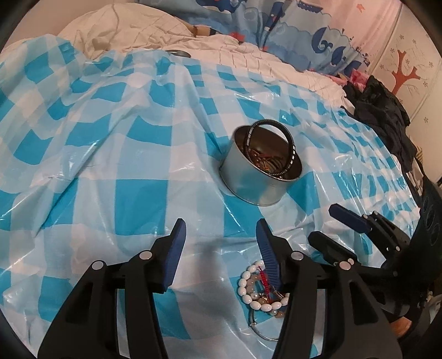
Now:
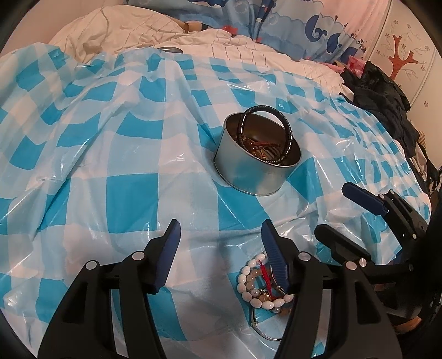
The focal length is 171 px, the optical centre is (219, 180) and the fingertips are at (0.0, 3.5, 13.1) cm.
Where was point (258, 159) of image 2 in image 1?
[262, 171]
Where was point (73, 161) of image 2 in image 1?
[82, 160]
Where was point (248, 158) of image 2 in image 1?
[252, 170]
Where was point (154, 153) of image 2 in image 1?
[163, 159]
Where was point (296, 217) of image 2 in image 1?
[294, 227]
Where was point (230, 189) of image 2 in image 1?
[234, 198]
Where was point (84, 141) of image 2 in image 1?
[94, 141]
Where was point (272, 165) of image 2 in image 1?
[275, 178]
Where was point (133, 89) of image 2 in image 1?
[143, 92]
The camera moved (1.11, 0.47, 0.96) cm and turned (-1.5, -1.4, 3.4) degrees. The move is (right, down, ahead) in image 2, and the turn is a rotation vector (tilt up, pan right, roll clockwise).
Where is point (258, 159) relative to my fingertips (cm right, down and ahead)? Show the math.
In image 1: (262, 171)
Lens distortion: small
Corrected for the turn = (262, 171) rotated by (1.5, 1.4, -3.4) degrees = (266, 164)
Shift in x = 266 − 258 = 8 px, too small to triangulate
Depth ≈ 15.5 cm
Right of the camera = (x − centre x) × depth ÷ focal length = (258 − 219) × 15.5 ÷ 171 = 3.5 cm
Down from the camera = (y − centre y) × depth ÷ focal length = (159 − 180) × 15.5 ÷ 171 = -1.9 cm
Offset = (right, down, depth) − fingertips = (3.5, -1.9, 15.5) − (0.0, 3.5, 13.1) = (3.5, -5.4, 2.4) cm
If I closed now, would that point be between the fingertips? no
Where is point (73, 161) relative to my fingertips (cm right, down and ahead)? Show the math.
In image 1: (82, 160)
Lens distortion: too large to triangulate
Depth ≈ 13.2 cm
Right of the camera ≈ -15.7 cm
Down from the camera ≈ -2.1 cm
Offset = (right, down, depth) − fingertips = (-15.7, -2.1, 13.2) − (0.0, 3.5, 13.1) = (-15.7, -5.6, 0.1) cm
If I closed now, would that point be between the fingertips? no
